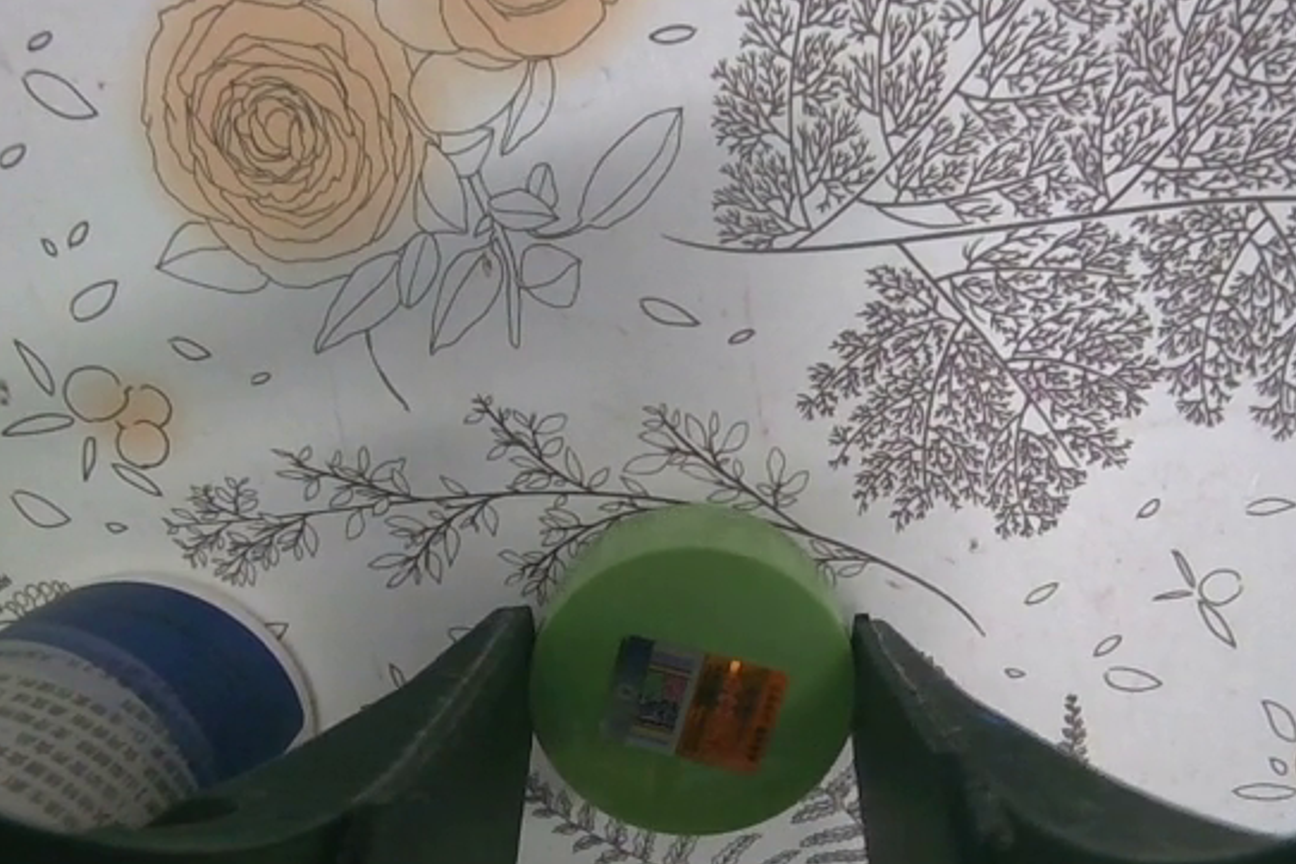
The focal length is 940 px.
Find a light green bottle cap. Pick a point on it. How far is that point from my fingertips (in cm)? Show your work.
Where the fingertips would meet: pixel (695, 640), depth: about 14.9 cm
Light green bottle cap: pixel (693, 643), depth: about 13.4 cm
Ahead = object depth - fingertip depth = 13.4 - 14.9 = -1.5 cm
Right of the fingertips: about 0.0 cm
Down from the fingertips: about -0.1 cm
Distance = sqrt(ahead^2 + right^2 + down^2) = sqrt((-1.5)^2 + 0.0^2 + (-0.1)^2) = 1.5 cm
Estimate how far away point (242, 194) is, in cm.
13.3
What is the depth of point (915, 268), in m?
0.136
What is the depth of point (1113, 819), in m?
0.071
